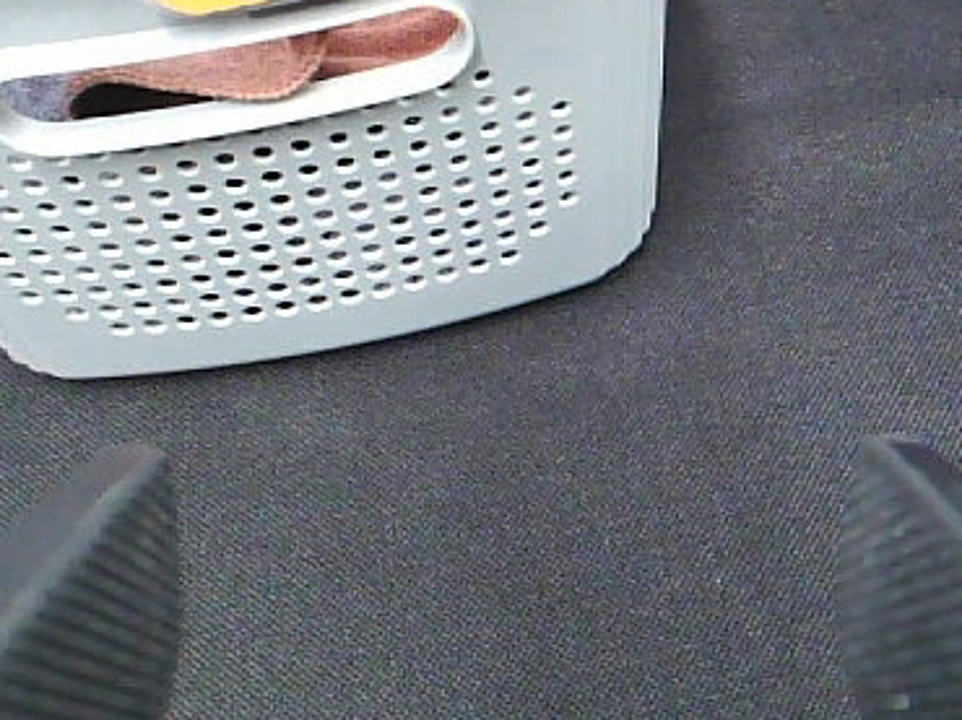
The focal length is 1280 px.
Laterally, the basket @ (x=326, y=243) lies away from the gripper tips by 5.0 centimetres to the left.
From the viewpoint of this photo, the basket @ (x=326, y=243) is 38.3 centimetres away.
